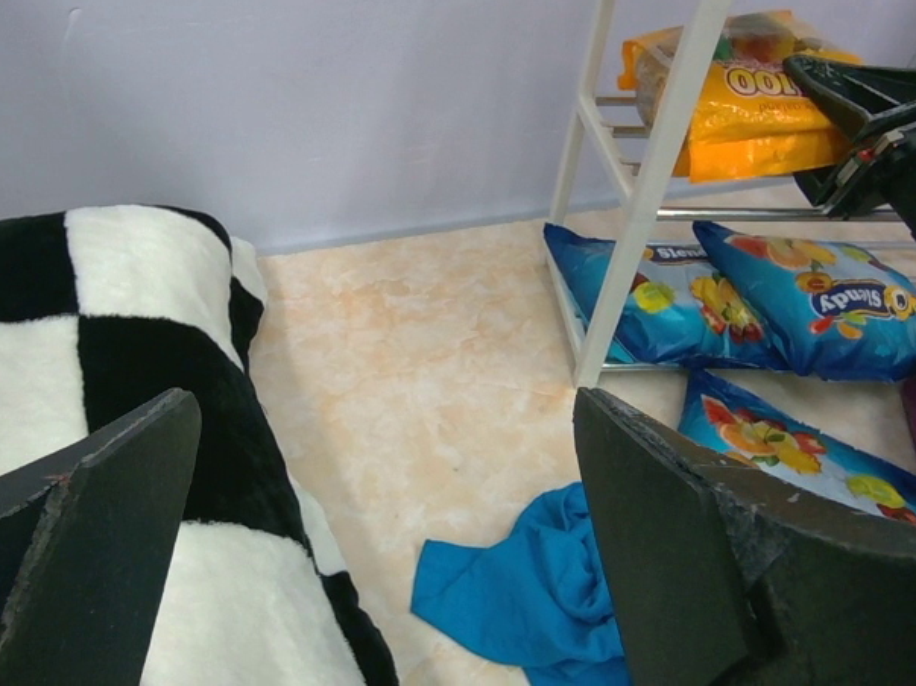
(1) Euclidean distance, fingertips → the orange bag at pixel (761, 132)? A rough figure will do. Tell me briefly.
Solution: About 40 cm from the orange bag at pixel (761, 132).
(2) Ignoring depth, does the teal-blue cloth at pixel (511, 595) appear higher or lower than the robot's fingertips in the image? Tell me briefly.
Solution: The teal-blue cloth at pixel (511, 595) is lower in the image.
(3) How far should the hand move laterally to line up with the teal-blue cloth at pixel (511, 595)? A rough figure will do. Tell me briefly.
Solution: Just about 8 cm to the right.
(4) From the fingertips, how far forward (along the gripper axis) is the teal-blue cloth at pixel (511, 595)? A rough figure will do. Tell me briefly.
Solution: 6 cm ahead.
